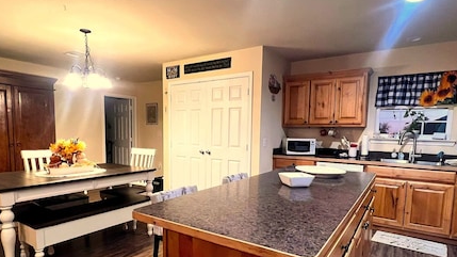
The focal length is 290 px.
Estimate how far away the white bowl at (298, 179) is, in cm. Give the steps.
Opposite edges: (279, 177), (314, 178)
True span ≈ 23.3 cm
Span in pixels = √((314 − 279)² + (178 − 177)²) = 35 px
Distance from the camera = focal length × true span / span in pixels = 290 × 23.3 / 35 = 193.1 cm
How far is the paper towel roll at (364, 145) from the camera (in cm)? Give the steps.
Opposite edges: (365, 134), (364, 156)
True span ≈ 30.3 cm
Span in pixels = √((365 − 364)² + (156 − 134)²) = 22 px
Distance from the camera = focal length × true span / span in pixels = 290 × 30.3 / 22 = 399.4 cm
